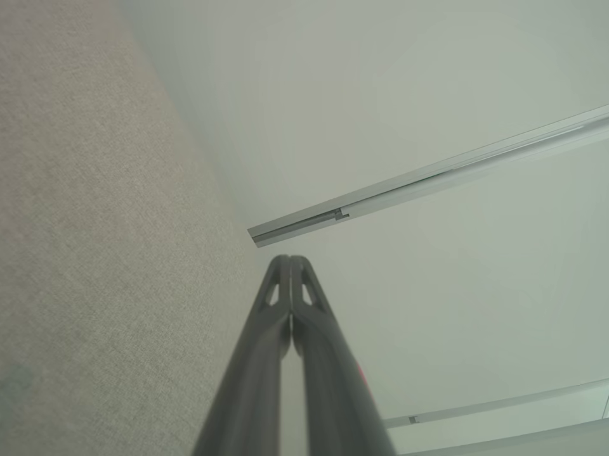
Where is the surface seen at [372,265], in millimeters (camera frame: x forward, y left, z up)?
(850, -188, -102)

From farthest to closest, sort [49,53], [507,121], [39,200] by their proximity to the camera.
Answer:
[507,121]
[49,53]
[39,200]

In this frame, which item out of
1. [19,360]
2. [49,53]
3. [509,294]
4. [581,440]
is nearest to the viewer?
[19,360]

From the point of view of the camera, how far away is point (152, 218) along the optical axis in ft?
0.821

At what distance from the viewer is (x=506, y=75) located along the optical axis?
2.012ft

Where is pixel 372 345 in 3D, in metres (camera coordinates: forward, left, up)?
(1.016, -0.226, -0.390)

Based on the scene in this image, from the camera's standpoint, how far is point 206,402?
0.763 feet

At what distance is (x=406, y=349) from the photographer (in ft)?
3.361

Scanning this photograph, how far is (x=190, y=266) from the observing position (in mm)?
277

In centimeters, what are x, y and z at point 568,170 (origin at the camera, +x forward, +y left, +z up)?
(70.7, -60.3, 13.3)

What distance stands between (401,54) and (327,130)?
7.63 inches

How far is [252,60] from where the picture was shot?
1.935 feet

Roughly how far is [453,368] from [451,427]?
16.51 inches

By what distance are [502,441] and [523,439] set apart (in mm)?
96

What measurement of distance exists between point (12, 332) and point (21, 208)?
0.206 ft

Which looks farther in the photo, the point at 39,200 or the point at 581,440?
the point at 581,440

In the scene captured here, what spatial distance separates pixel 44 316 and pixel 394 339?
100.5cm

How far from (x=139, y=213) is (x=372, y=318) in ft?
2.766

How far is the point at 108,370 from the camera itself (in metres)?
0.167

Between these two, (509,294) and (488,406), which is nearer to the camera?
(509,294)

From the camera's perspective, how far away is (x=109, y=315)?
0.180 metres

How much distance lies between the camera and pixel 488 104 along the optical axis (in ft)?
2.112

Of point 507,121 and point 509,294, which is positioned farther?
point 509,294
